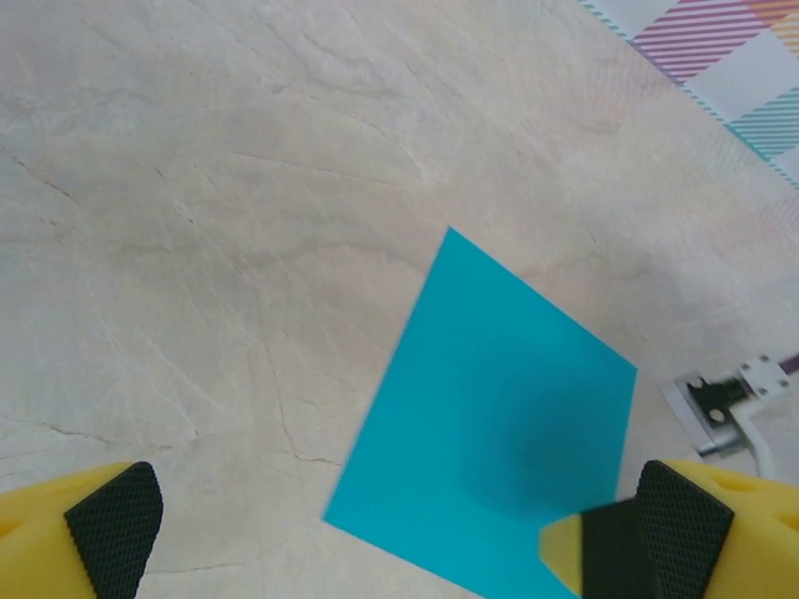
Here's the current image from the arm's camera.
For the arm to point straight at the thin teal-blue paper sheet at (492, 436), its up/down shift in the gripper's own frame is 12.9 cm down.
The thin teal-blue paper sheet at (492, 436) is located 21.3 cm from the end effector's fingertips.
